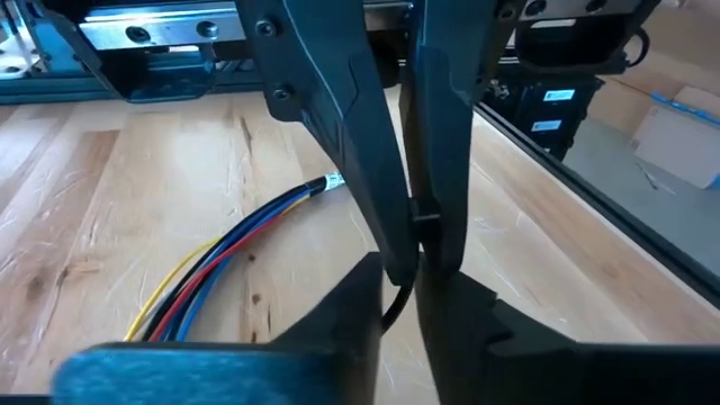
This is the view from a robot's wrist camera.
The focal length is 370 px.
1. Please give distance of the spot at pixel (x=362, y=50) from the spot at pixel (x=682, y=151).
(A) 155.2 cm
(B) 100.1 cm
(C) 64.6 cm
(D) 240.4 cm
D
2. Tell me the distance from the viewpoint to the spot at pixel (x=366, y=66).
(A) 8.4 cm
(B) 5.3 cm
A
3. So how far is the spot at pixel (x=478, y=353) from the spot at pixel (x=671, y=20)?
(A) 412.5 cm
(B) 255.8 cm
B
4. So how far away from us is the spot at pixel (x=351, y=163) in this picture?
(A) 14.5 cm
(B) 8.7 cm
B
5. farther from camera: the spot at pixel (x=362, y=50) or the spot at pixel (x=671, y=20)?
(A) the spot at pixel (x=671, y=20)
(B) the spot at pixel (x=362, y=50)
A
